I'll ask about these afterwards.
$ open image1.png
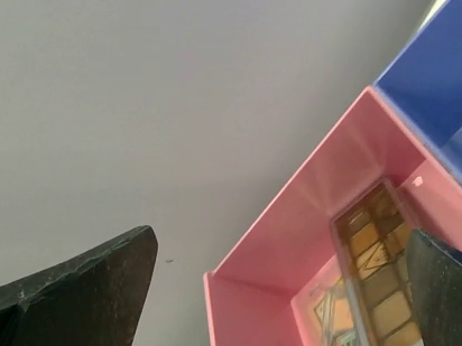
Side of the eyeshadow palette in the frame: right.
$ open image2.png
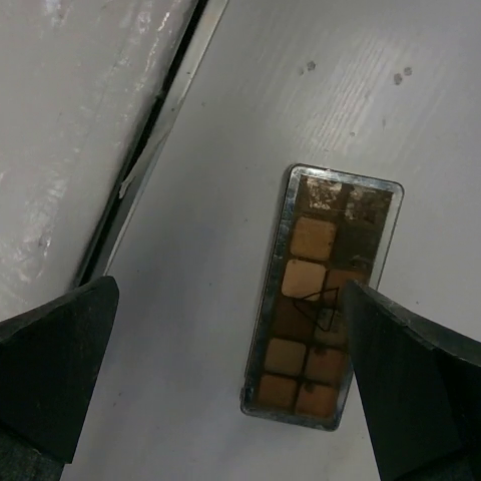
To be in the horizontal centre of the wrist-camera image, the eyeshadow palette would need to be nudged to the left.
